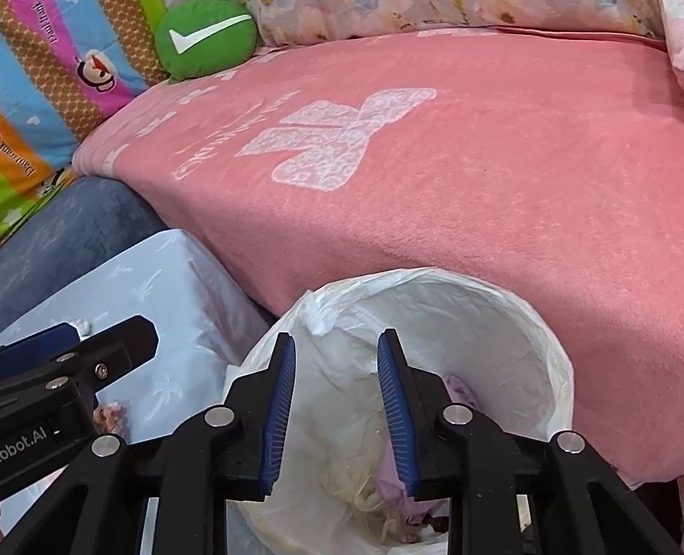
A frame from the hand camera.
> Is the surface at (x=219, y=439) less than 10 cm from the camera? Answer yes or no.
Yes.
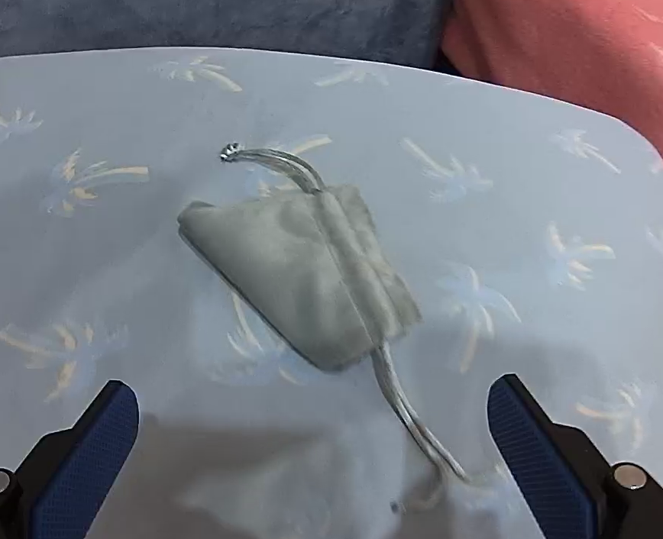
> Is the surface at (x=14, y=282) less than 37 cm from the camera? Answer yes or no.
Yes.
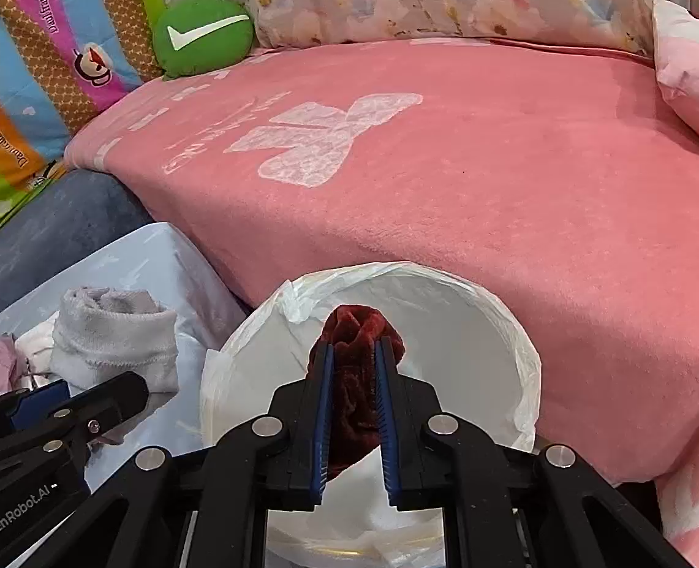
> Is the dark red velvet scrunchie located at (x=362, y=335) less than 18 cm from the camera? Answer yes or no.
Yes.
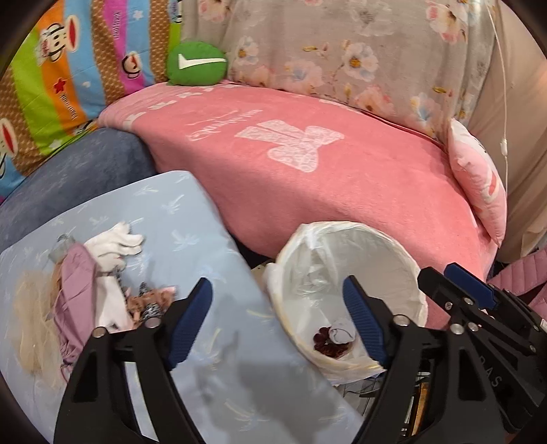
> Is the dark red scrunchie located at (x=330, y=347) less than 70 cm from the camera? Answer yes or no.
Yes.
